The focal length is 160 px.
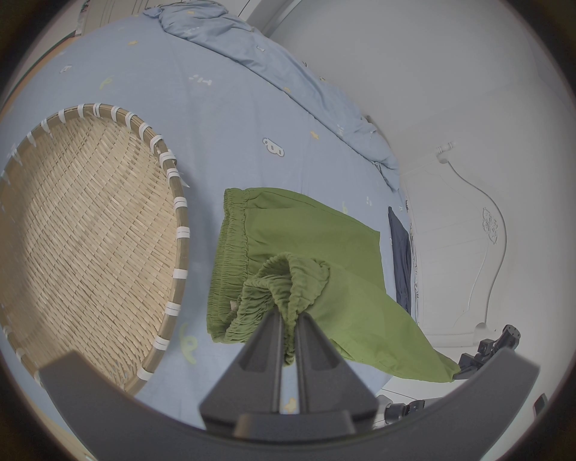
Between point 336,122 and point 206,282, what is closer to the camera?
point 206,282

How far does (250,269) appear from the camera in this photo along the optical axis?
0.595 ft

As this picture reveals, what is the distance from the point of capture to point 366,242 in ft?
1.34

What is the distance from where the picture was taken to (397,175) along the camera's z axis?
790mm

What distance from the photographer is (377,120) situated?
1.26 metres

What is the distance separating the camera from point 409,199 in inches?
39.95

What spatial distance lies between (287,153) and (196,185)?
20.6 centimetres

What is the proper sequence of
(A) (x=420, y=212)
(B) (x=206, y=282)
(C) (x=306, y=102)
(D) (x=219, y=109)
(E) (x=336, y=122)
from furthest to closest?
(A) (x=420, y=212)
(E) (x=336, y=122)
(C) (x=306, y=102)
(D) (x=219, y=109)
(B) (x=206, y=282)

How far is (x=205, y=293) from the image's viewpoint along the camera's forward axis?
0.16 meters

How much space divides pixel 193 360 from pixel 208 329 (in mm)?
52

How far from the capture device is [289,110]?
371mm

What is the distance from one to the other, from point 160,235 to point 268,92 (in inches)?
17.36

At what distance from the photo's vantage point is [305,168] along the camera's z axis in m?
0.34

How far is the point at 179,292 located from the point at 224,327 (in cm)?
8.0

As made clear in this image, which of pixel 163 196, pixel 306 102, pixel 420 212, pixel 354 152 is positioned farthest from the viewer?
pixel 420 212

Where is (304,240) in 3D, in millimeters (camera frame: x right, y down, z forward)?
(26, 16, 251)

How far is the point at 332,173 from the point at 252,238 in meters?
0.32

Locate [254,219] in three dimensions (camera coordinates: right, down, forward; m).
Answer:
(-0.046, -0.015, 0.210)

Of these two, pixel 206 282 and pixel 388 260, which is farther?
pixel 388 260

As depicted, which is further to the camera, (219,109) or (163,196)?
(219,109)

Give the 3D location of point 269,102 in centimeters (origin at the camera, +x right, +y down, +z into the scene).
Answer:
(-4.8, -32.8, 32.6)

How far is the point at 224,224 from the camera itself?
0.624ft

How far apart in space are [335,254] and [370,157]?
0.62 meters
